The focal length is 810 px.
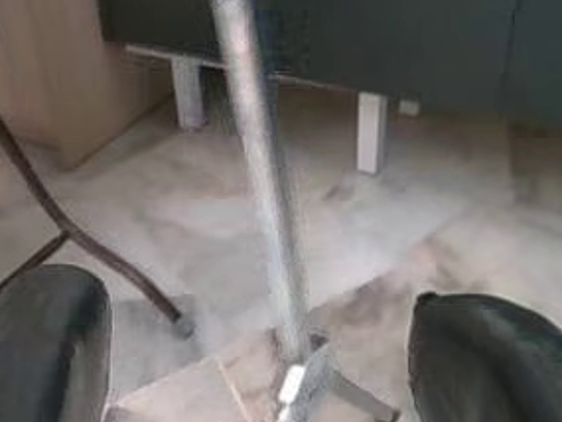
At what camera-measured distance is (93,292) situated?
9.7cm

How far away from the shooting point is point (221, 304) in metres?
1.26

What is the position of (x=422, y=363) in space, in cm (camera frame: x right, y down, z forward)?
(1.7, 1.9, 10.2)

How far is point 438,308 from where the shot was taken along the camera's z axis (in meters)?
0.10

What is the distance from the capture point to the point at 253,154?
0.61 m

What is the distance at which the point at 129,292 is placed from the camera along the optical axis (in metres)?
1.29

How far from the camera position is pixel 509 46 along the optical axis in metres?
1.19

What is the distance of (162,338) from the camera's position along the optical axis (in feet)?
3.95

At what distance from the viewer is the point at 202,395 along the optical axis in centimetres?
111.5

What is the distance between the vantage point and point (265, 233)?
65.1cm
